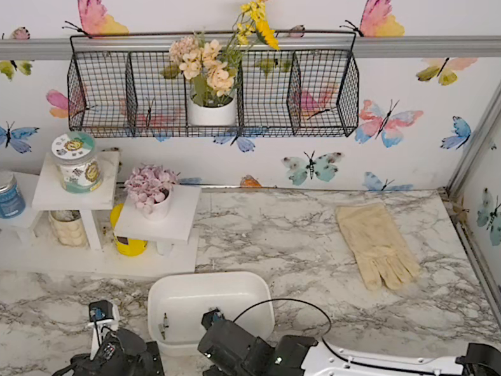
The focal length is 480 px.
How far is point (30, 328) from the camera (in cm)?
99.1
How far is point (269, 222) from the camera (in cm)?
116.9
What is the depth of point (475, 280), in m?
1.068
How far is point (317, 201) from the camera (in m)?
1.215
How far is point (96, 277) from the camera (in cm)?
106.8
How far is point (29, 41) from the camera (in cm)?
95.6
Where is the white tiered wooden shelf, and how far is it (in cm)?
(58, 231), 106.5 cm
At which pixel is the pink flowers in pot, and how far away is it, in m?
(150, 187), 0.884 m
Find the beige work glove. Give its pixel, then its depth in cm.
(383, 259), 108.9 cm
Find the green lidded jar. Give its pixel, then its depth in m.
(81, 173), 0.870 m
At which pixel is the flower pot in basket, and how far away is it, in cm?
(206, 70), 82.7 cm
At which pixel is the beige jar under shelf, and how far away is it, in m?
(68, 227), 1.054 m
